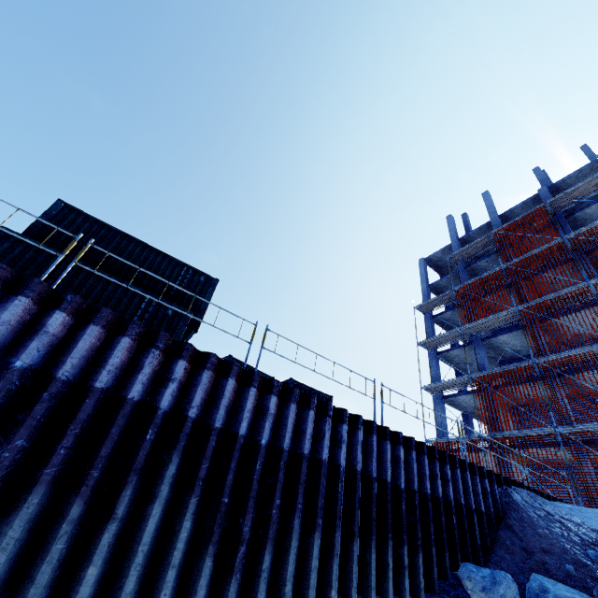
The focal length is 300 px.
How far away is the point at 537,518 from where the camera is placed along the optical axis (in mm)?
8852

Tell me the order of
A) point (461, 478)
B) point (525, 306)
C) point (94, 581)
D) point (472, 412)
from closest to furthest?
point (94, 581)
point (461, 478)
point (525, 306)
point (472, 412)

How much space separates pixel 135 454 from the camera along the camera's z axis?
14.8ft

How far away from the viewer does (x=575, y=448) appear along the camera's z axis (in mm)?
16500

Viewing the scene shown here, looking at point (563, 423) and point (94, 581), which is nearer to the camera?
point (94, 581)

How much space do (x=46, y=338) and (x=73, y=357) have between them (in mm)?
455

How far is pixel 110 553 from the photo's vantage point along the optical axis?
13.0 feet

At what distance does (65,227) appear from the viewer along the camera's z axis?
400 inches

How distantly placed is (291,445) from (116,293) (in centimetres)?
665

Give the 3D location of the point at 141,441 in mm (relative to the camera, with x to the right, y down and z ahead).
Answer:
(-2429, 2199, 4613)

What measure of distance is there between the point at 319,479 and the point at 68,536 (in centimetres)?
409

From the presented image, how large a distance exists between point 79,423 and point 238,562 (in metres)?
3.23

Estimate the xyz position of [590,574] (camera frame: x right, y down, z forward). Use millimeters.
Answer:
(6981, 6600, 7172)

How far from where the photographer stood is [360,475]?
668cm

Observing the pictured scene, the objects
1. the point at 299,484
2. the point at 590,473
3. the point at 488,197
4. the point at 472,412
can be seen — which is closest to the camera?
the point at 299,484

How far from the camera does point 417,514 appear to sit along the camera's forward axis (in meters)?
7.16

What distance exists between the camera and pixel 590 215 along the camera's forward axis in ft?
74.1

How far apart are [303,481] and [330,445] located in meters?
1.11

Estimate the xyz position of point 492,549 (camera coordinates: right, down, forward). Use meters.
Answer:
(5.16, 6.68, 7.96)

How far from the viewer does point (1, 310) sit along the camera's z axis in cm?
431

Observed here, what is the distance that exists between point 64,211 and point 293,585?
1241 centimetres

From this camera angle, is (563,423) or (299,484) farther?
(563,423)
